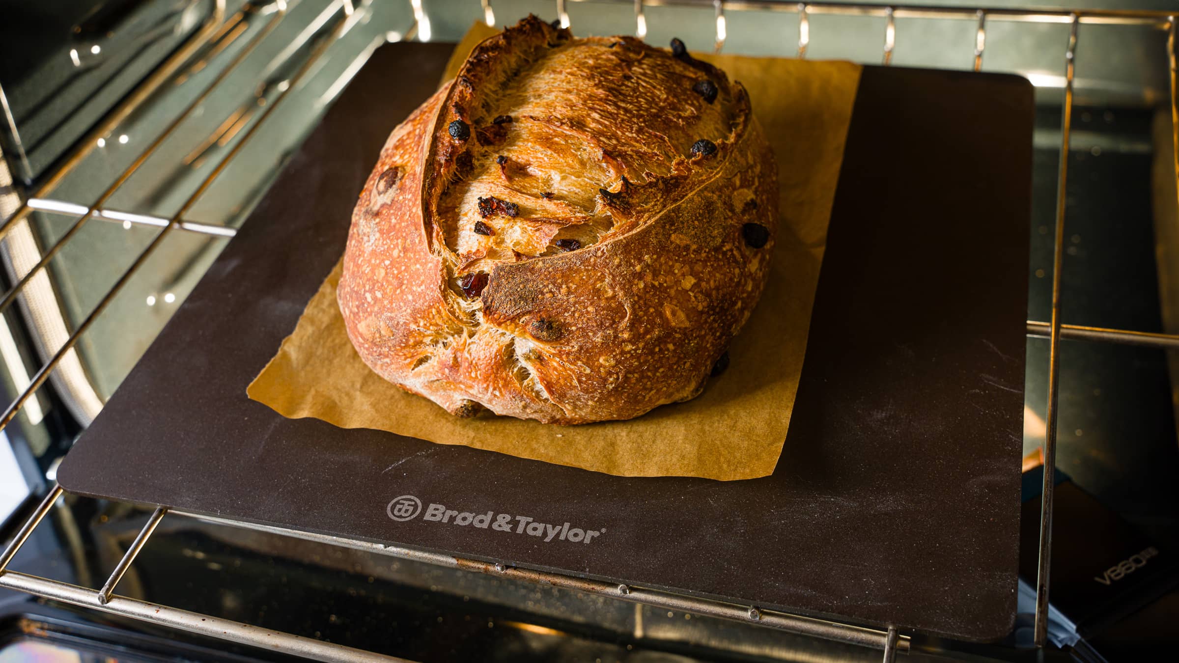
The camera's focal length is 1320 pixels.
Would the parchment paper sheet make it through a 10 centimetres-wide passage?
no
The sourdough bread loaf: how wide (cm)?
The physical width of the sourdough bread loaf comes out to 19.1 centimetres.
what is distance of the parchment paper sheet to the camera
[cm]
From where the picture was taken, the parchment paper sheet is about 56.1 centimetres away.
